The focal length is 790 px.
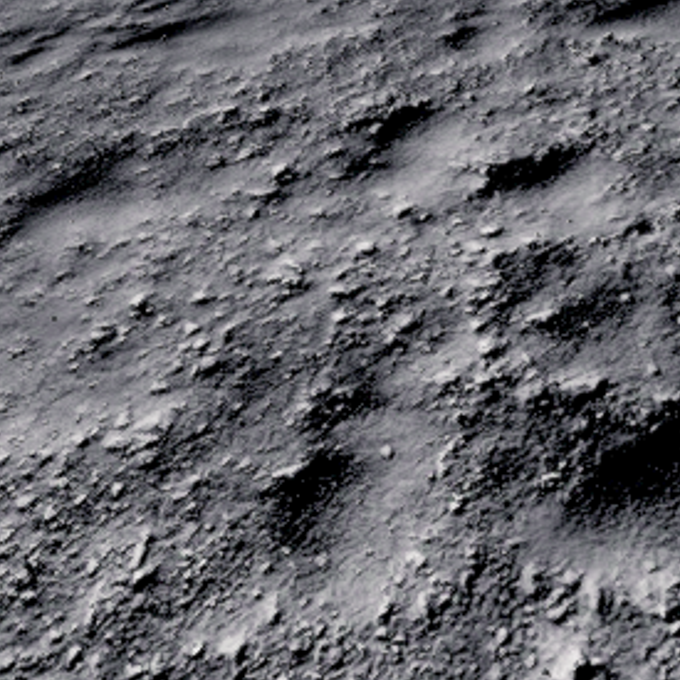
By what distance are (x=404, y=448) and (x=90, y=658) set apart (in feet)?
4.33

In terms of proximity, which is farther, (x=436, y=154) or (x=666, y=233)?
(x=436, y=154)

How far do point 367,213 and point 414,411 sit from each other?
144cm

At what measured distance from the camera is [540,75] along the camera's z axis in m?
5.24

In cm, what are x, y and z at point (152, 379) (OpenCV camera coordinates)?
(-88, 16, 375)

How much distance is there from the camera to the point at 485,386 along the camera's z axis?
3.40 metres

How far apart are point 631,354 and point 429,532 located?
116cm

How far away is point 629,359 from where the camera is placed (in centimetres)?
337

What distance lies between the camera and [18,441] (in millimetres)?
3611

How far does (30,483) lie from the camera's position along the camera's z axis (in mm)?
3432

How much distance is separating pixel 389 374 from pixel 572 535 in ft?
3.27

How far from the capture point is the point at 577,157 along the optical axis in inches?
176

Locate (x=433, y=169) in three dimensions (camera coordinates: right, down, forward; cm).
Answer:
(56, -103, 462)

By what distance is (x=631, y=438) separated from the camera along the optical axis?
10.2ft

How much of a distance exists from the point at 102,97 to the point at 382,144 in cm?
260

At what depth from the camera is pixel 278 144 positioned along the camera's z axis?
5.13m

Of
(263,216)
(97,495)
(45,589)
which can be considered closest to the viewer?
(45,589)

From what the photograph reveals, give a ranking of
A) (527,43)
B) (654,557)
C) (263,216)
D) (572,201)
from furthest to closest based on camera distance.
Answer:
(527,43) > (263,216) > (572,201) > (654,557)

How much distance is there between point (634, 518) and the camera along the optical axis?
2.90 meters

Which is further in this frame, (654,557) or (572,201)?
(572,201)

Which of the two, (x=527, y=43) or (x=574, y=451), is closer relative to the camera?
(x=574, y=451)

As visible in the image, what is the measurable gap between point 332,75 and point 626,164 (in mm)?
2401

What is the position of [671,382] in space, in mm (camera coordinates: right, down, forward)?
(1305, 141, 3261)
